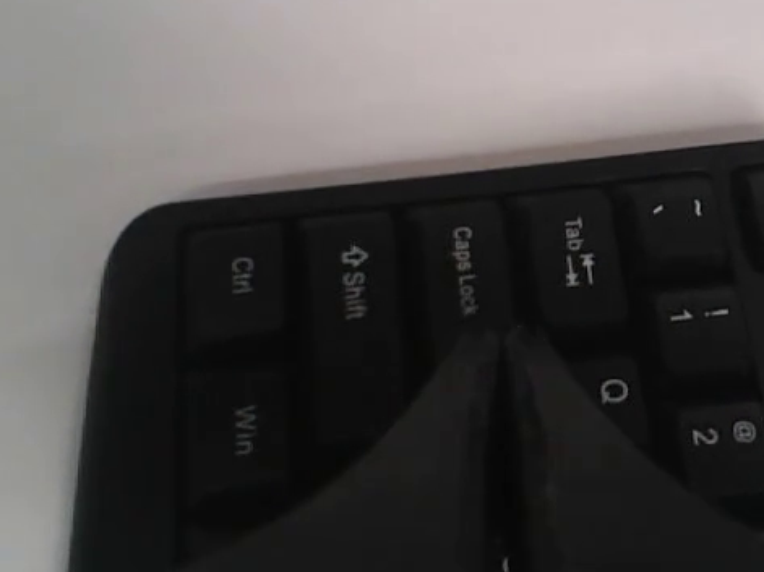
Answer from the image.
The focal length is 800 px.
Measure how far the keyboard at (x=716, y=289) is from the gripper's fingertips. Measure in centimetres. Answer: It's 4.4 centimetres.
